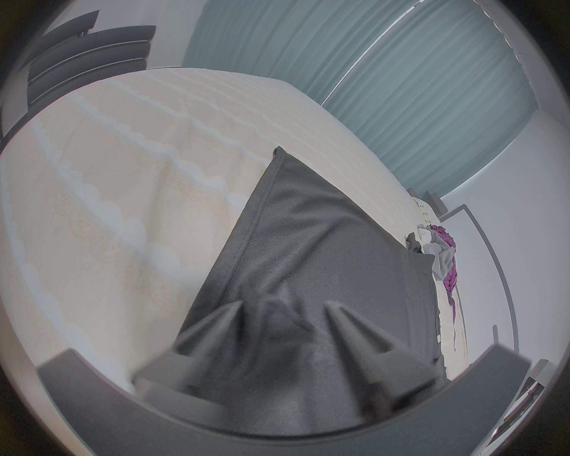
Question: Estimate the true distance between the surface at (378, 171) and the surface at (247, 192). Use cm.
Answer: 76.5cm

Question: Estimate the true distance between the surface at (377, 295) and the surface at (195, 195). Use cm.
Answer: 23.4cm

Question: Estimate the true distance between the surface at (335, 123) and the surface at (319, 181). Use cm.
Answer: 77.7cm

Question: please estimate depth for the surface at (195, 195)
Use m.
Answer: 0.116m

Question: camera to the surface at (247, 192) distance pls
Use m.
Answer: 0.149m

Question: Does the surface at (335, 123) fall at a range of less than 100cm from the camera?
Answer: Yes

